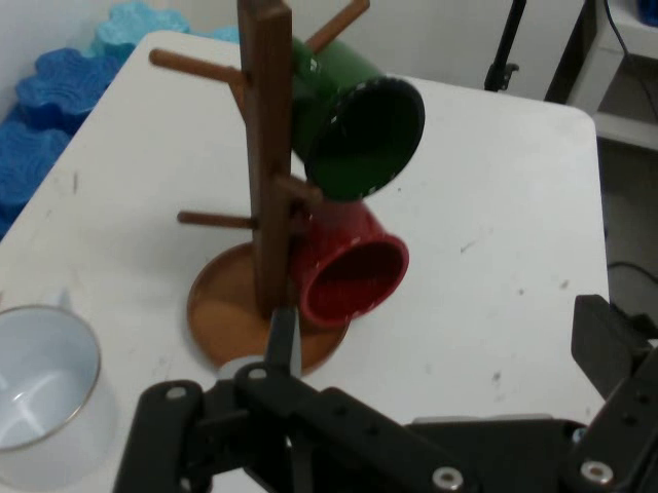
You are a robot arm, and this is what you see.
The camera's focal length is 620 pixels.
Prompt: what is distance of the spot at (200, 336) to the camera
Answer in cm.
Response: 53.7 cm

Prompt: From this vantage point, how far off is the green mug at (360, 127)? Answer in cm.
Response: 44.4 cm

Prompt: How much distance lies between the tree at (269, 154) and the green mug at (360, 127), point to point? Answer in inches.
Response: 3.2 in

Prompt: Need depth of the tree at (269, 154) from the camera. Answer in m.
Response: 0.394 m

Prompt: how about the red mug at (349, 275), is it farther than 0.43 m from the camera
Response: yep

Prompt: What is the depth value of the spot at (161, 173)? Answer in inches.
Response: 26.5 in

